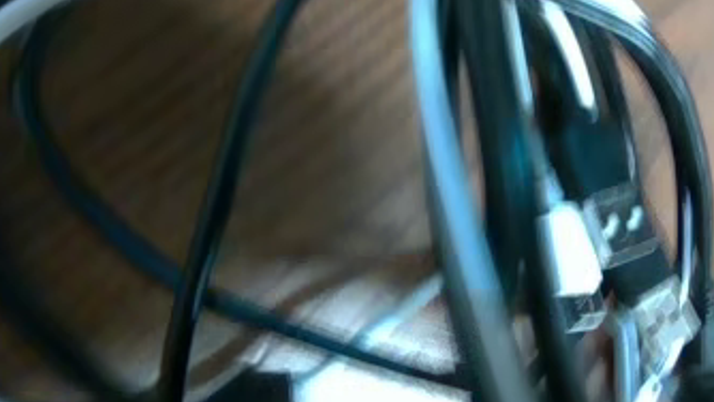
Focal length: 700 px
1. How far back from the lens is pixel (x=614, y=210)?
Somewhere near 129mm.
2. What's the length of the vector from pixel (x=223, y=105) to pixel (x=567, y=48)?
About 62mm.
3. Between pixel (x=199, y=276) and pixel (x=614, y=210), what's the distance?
76mm or so.
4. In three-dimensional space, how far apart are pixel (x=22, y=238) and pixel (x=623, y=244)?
Somewhere around 102mm.
